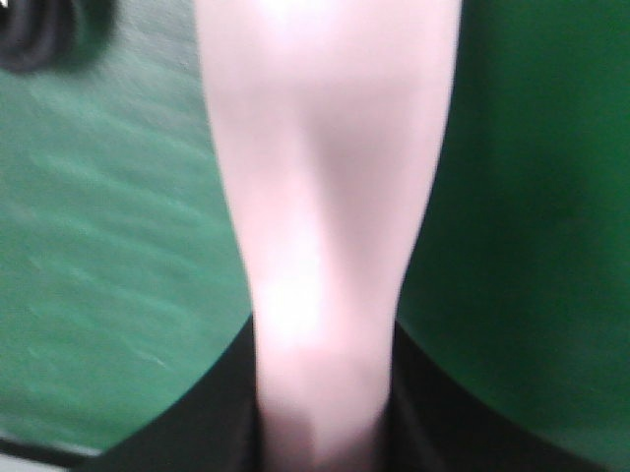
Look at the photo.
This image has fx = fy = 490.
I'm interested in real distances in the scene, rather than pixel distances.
Query: Quick check: how far is pixel (78, 60) from pixel (553, 345)? Tell me briefly.
Result: Close to 19.0 cm.
Query: Quick check: how far is pixel (58, 113) from pixel (350, 277)? Tell me briefly.
Result: Close to 12.2 cm.
Query: Quick check: how far is pixel (317, 145) from pixel (344, 191)? Tell me briefly.
Result: Close to 0.9 cm.
Query: Are the camera and pixel (317, 145) separated by more than 3.8 cm? (yes/no)
Result: Yes.
Query: Can you tell me which is farther away, pixel (553, 345) or pixel (78, 60)? Tell me briefly.
Result: Pixel (553, 345) lies farther out.
